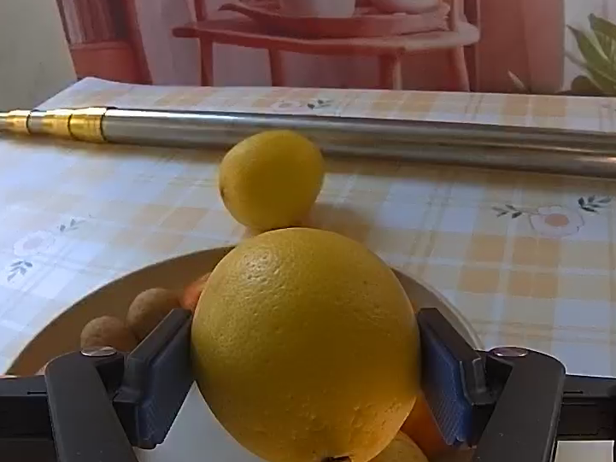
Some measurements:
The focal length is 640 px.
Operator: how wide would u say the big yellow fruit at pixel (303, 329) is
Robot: 1.8 inches
